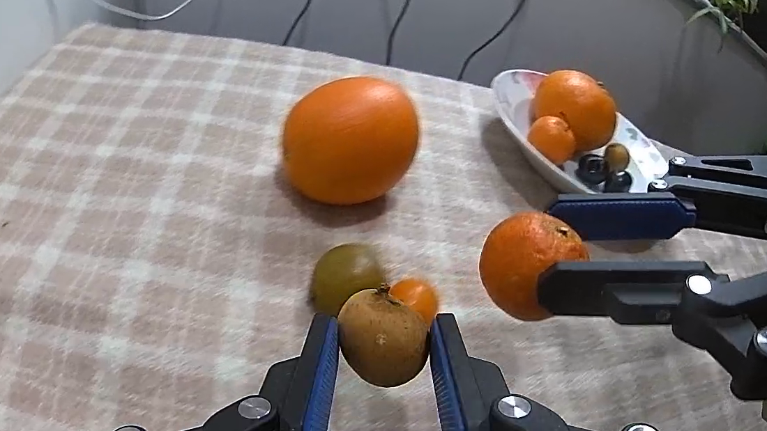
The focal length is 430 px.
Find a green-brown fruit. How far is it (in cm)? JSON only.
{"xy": [343, 274], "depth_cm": 17.0}
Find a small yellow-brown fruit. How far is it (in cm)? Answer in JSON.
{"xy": [383, 337], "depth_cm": 11.2}
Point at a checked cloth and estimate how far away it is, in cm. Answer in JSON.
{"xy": [79, 207], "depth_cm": 17.3}
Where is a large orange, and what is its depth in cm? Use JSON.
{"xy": [348, 140], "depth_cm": 19.2}
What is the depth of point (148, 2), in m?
0.428
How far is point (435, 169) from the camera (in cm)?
26.9
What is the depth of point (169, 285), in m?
0.162
